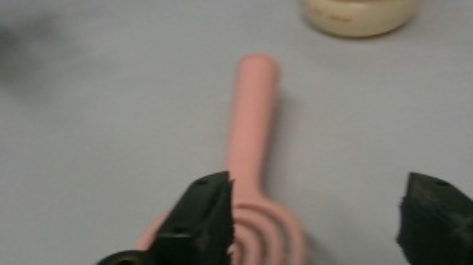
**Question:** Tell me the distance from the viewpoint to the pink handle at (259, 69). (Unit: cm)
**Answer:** 22.5 cm

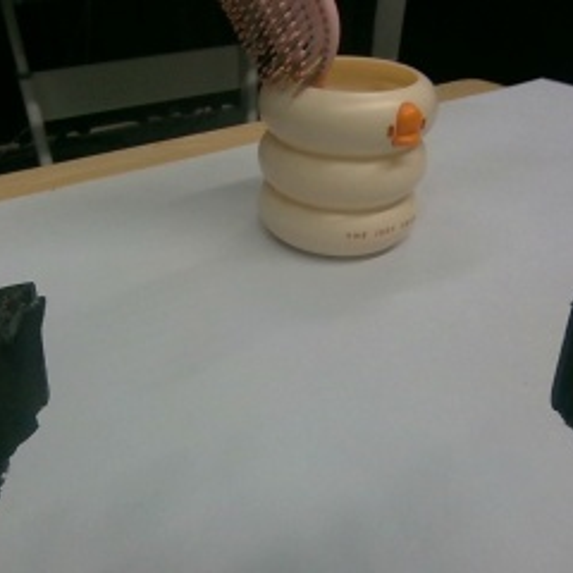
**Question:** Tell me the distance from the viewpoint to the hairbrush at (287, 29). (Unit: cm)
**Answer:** 26.0 cm

